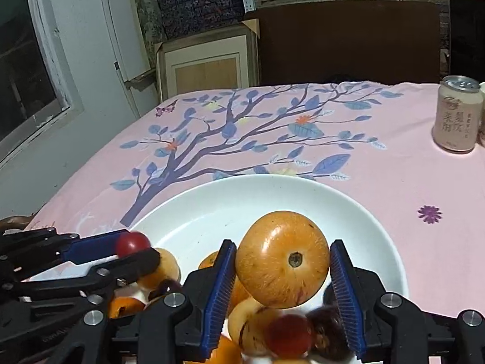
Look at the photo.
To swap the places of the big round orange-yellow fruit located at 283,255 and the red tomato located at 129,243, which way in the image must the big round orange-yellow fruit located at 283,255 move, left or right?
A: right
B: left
B
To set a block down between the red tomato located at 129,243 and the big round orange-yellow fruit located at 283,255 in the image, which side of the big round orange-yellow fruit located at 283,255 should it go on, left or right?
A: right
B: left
B
